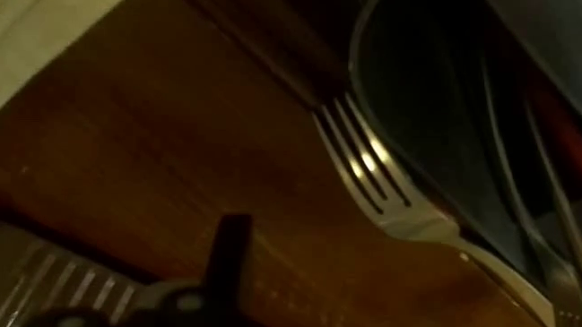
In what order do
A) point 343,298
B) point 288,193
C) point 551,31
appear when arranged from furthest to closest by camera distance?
point 343,298
point 288,193
point 551,31

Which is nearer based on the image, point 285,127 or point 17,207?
point 285,127

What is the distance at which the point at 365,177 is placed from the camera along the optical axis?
22.0 centimetres

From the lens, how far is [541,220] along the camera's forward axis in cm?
22.3

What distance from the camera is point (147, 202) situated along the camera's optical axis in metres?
0.290

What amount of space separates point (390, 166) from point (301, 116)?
0.132ft

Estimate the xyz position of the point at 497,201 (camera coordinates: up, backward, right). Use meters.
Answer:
(-0.013, -0.232, 0.073)

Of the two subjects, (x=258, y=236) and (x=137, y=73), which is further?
(x=258, y=236)

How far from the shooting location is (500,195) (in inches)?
9.16

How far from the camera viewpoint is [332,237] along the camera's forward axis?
277 mm

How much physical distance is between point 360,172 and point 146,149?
0.094 meters

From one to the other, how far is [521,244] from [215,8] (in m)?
0.133

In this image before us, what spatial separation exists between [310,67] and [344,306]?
0.131 meters

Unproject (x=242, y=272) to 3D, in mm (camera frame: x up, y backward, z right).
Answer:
(-22, -131, -10)

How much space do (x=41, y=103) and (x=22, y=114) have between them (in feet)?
0.045

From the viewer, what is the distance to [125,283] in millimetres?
319

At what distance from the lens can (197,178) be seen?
27.2 cm

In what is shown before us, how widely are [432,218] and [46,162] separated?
16.9cm

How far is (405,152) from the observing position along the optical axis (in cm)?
21.2

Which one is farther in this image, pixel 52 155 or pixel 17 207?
pixel 17 207

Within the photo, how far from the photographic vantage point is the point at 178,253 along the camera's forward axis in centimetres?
31.1

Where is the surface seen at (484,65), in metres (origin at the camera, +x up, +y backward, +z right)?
(0.034, -0.229, 0.068)

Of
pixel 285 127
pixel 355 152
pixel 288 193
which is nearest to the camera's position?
pixel 355 152
